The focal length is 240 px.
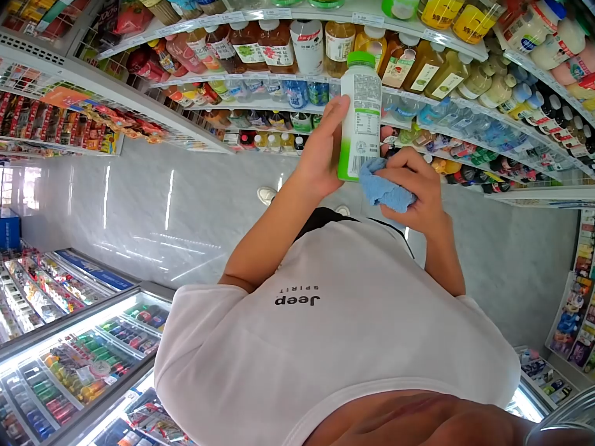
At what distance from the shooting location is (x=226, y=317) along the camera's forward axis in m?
0.251

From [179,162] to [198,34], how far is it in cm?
136.3

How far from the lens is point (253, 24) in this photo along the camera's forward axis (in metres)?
0.360

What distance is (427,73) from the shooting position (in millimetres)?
387

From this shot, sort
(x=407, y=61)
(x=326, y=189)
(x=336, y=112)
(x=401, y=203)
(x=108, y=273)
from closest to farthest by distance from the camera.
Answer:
(x=401, y=203) < (x=336, y=112) < (x=326, y=189) < (x=407, y=61) < (x=108, y=273)

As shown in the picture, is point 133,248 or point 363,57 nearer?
point 363,57

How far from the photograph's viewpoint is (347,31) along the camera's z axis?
35.0cm

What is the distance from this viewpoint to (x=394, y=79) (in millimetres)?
457

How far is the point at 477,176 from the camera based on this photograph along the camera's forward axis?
3.517 feet

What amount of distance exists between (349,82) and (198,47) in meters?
0.428

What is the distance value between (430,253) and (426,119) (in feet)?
1.686

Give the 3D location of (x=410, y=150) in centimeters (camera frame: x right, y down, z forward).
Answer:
(13.8, -8.8, 26.0)

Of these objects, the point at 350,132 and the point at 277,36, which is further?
the point at 277,36

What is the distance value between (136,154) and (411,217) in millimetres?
2139

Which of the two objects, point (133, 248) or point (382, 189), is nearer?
point (382, 189)

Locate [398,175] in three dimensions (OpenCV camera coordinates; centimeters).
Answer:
(11.6, -5.5, 25.6)

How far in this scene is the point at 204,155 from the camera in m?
1.530

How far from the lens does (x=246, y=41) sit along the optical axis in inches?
17.04

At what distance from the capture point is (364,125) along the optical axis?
10.96 inches

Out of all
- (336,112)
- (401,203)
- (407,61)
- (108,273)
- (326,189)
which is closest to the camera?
(401,203)

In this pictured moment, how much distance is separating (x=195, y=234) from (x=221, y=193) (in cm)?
40.3

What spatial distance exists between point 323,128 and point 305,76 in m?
0.344

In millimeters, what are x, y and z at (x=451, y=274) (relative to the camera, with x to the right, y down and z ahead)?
(275, 93, 356)
